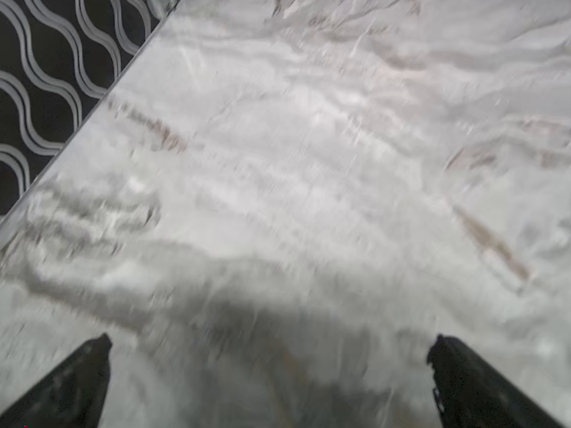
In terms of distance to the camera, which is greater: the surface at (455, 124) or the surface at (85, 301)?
surface at (455, 124)
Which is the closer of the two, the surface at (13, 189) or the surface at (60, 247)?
surface at (60, 247)
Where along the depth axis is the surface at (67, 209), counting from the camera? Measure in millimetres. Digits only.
221
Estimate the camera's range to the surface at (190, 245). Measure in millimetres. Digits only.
194
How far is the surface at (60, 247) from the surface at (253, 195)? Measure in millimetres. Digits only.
122
